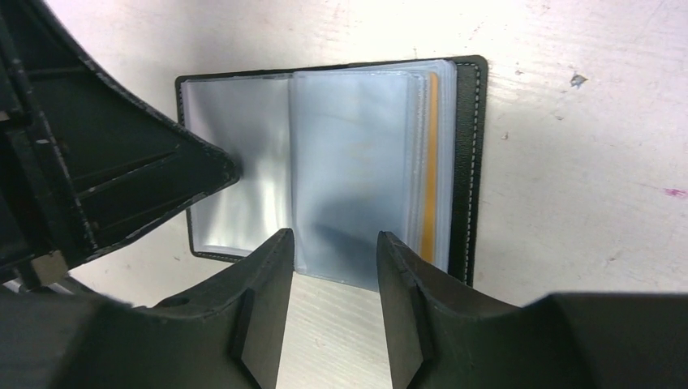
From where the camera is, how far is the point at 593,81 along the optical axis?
0.128 meters

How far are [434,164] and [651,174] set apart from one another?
0.254 feet

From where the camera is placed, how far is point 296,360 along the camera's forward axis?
205 mm

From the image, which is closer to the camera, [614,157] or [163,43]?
[614,157]

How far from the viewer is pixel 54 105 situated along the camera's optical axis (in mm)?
114

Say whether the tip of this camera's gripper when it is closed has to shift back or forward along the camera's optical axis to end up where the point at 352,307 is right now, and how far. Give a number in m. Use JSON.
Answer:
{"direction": "forward", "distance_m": 0.035}

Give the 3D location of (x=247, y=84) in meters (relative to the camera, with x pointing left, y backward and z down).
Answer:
(0.048, -0.181, -0.056)

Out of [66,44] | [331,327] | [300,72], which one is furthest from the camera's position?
[331,327]

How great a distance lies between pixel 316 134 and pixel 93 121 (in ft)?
0.282

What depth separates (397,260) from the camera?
10.5 centimetres

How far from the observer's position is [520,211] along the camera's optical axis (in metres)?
0.146

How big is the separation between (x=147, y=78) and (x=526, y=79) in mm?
199

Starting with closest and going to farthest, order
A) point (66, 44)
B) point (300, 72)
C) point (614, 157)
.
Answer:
point (66, 44) < point (614, 157) < point (300, 72)

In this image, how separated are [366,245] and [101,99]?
0.119 m

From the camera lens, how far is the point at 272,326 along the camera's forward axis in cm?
10.1

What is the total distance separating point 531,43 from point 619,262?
0.092 meters

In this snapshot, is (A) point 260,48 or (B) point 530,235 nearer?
(B) point 530,235

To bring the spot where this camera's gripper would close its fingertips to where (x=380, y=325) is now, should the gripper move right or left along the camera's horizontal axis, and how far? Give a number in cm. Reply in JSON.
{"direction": "right", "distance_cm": 2.3}

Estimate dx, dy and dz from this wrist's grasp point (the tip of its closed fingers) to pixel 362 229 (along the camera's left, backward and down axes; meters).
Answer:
(-0.013, -0.014, -0.002)

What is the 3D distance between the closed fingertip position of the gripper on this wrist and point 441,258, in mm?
47

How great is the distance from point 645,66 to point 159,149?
0.610 feet

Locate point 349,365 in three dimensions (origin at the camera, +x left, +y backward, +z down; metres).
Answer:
(-0.004, -0.193, 0.095)

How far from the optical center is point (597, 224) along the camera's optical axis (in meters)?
0.137

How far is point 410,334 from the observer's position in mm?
81

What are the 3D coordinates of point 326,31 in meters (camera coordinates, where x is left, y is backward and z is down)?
(0.007, -0.161, -0.075)

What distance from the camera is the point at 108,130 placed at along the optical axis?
129 mm

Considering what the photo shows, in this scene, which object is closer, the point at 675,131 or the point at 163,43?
the point at 675,131
